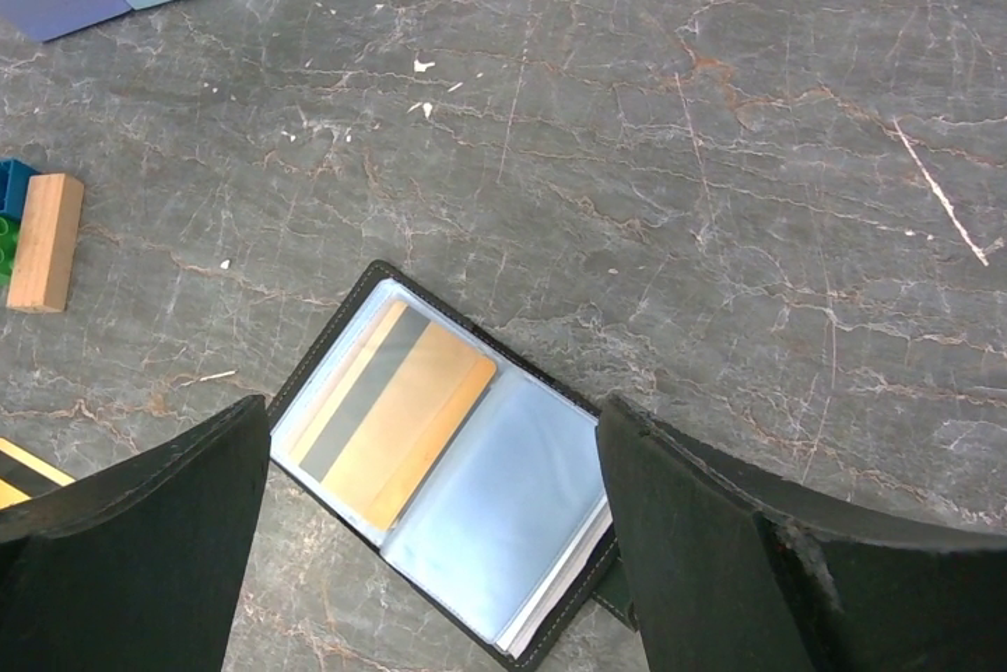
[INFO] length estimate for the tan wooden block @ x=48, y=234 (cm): 7.6
